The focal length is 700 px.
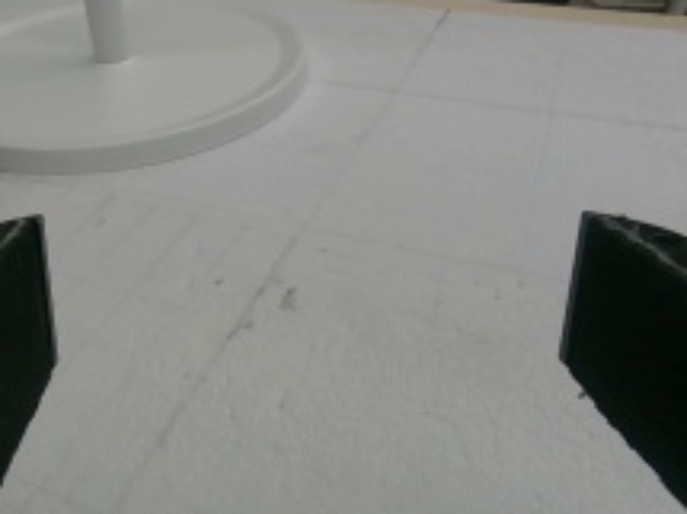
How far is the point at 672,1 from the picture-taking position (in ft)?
6.055

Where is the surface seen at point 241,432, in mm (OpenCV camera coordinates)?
(-27, 46, 181)

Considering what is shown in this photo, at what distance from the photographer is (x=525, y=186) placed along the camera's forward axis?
282 mm

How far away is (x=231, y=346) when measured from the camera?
20.5 centimetres

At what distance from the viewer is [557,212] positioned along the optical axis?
0.268m

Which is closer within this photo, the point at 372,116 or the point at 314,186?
the point at 314,186

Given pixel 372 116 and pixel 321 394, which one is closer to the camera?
pixel 321 394

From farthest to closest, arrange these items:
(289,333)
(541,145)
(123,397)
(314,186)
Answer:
(541,145) > (314,186) > (289,333) > (123,397)

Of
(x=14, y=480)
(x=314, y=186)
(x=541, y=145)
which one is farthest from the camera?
(x=541, y=145)

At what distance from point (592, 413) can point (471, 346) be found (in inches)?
1.40

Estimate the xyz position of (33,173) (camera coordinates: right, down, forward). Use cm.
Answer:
(-13.2, -3.5, 27.9)

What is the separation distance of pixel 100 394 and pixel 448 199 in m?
0.150

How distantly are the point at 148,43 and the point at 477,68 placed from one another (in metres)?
0.179

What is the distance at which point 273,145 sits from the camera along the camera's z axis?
0.304m

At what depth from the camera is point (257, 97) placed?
12.43 inches

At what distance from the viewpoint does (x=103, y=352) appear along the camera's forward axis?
200 millimetres

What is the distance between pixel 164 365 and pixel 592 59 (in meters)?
0.295

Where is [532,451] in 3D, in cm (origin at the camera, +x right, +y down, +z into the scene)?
(4.6, 4.8, 18.3)

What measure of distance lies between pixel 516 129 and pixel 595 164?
0.130 ft

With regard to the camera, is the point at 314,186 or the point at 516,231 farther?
the point at 314,186

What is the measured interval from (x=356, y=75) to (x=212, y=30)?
90mm

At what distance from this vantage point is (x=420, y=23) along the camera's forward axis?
42.6cm

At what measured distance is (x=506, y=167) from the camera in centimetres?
29.4
